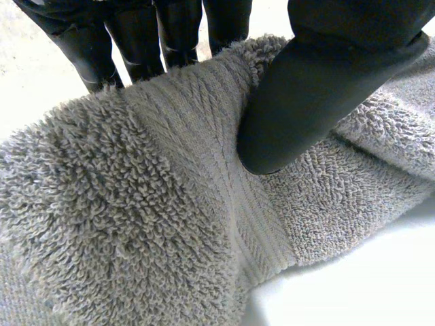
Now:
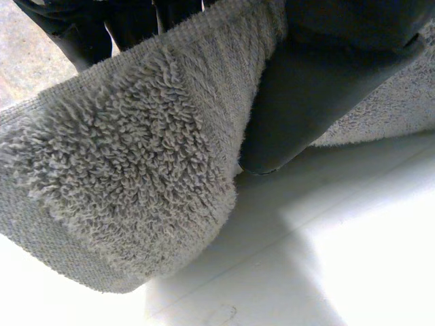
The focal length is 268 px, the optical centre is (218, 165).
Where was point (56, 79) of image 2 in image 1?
[21, 78]
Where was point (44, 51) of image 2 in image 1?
[9, 50]
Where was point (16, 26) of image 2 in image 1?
out of view
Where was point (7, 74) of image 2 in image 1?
out of view
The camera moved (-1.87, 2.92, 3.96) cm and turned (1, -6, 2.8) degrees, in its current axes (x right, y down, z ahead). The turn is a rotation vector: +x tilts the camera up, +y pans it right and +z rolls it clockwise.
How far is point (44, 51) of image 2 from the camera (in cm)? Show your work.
Same point in image 1: (9, 50)
Lens distortion: small
Without the rotation = (9, 50) rotated by (-1, 6, -2.8) degrees = (47, 72)
Shift in y = 72 − 51 = 21 px
Pixels from centre = 72 − 165 = -93 px
Depth = (focal length × move down − pixels from centre × move ahead) / shift = (268 × 2.92 − (-93) × 3.96) / 21 = (782.56 − (-368.28)) / 21 = 1150.84 / 21 = 54.8 cm
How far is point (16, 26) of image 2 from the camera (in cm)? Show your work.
Same point in image 1: out of view, so can't triangulate
Estimated depth ≈ 51.4 cm
